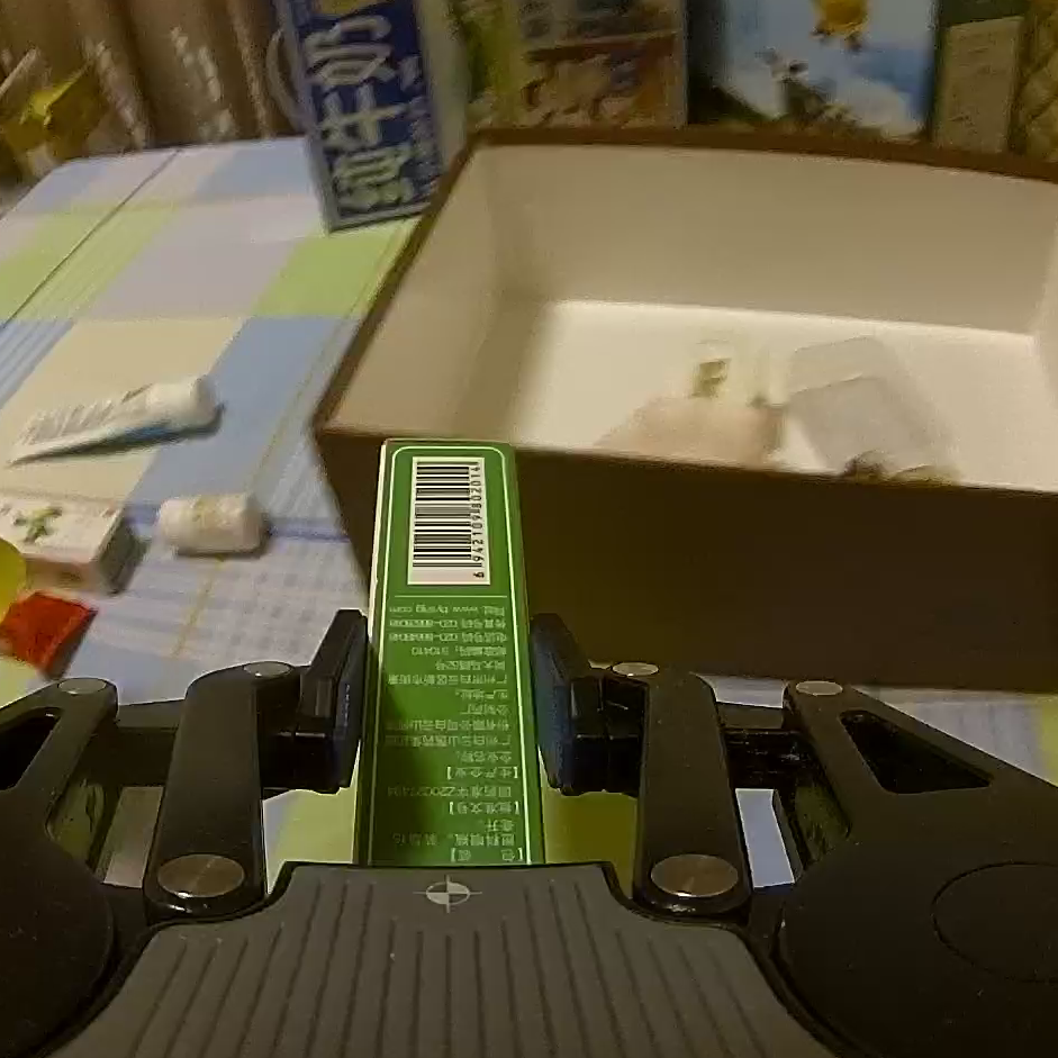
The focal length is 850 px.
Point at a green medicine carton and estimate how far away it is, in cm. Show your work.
Pixel: (446, 644)
Edges: (371, 653), (529, 653)
Apparent size = 529 − 371 = 158 px
Physical size ≈ 2.3 cm
Distance = focal length × physical size / apparent size = 850 × 2.3 / 158 = 12.4 cm
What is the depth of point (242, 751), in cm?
7.7
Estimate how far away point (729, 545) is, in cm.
26.0
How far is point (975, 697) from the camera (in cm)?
28.3
